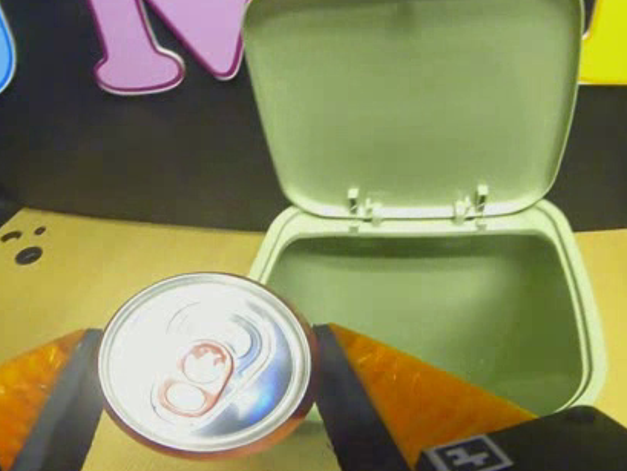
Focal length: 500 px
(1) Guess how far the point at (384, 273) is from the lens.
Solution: Its depth is about 392 mm.
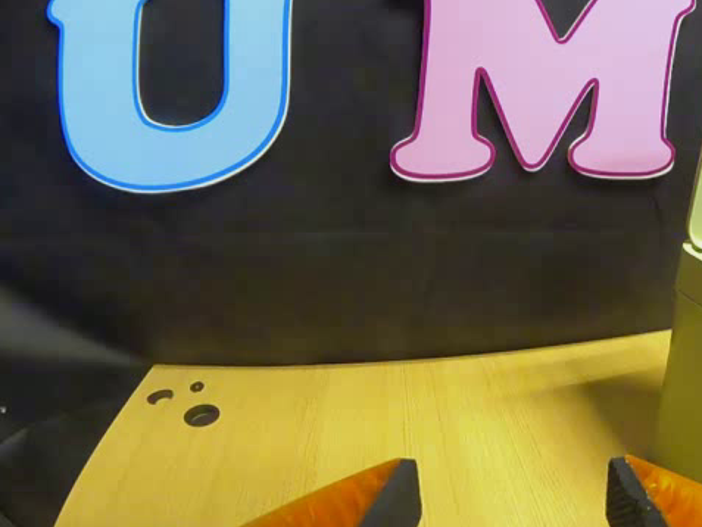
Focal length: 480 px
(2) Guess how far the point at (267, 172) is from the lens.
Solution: Its depth is about 505 mm.
